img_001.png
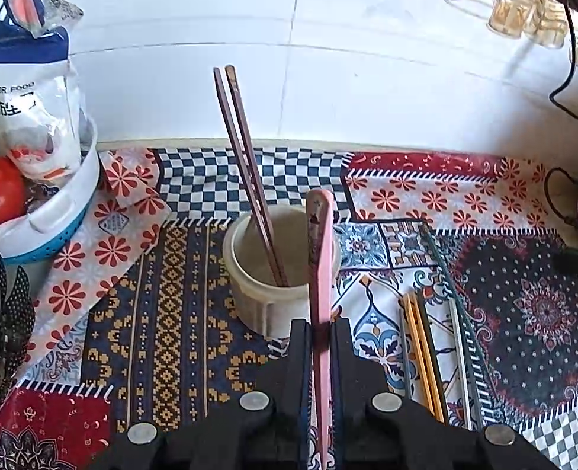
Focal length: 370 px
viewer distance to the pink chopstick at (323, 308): 119 millimetres
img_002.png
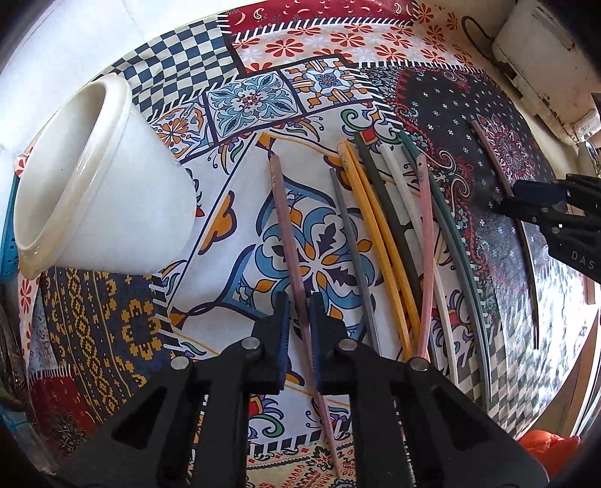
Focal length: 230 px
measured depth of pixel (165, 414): 41 millimetres
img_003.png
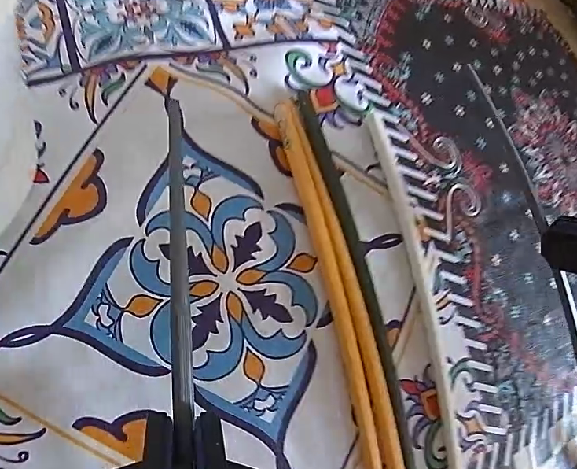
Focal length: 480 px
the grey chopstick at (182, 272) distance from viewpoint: 133 millimetres
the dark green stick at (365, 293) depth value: 184 millimetres
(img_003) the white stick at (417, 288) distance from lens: 198 millimetres
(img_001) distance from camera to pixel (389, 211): 446 millimetres
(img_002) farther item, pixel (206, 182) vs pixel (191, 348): Pixel (206, 182)
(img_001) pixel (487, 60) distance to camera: 354 millimetres
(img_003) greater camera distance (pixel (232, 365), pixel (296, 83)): Pixel (296, 83)
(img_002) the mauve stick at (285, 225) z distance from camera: 132 millimetres
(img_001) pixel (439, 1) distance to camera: 301 millimetres
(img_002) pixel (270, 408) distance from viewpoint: 113 millimetres
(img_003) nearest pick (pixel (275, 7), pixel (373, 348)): Pixel (373, 348)
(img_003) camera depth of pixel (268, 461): 153 millimetres
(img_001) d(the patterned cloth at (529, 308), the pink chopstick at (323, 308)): 384 millimetres
